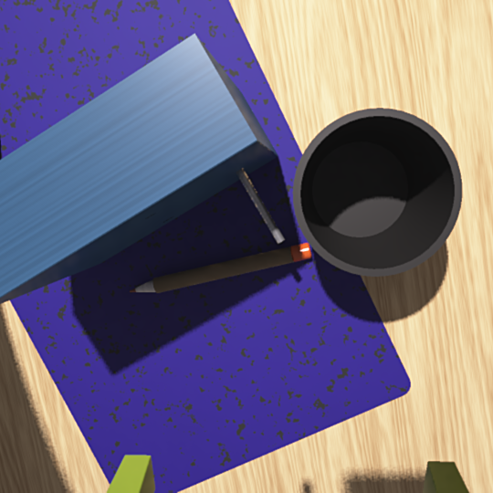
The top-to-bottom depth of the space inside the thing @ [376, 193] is 10 centimeters.
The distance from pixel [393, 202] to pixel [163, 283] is 18 centimeters.
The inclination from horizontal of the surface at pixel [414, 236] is 87 deg.
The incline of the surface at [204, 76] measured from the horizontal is 0 deg.
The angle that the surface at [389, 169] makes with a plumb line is 90 deg.
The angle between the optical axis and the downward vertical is 10 deg.
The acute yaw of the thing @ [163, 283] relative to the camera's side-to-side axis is 14 deg.
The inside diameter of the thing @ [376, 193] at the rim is 8 centimeters.
